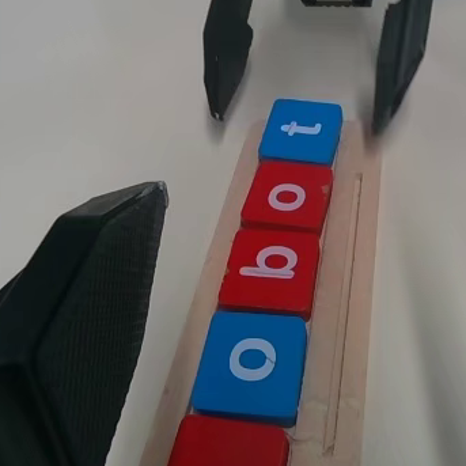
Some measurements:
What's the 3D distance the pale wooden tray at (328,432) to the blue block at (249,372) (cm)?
2.8 cm
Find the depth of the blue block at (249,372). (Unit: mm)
157 mm
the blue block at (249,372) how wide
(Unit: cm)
3.1 cm
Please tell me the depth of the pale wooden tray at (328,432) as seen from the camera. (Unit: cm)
14.8 cm
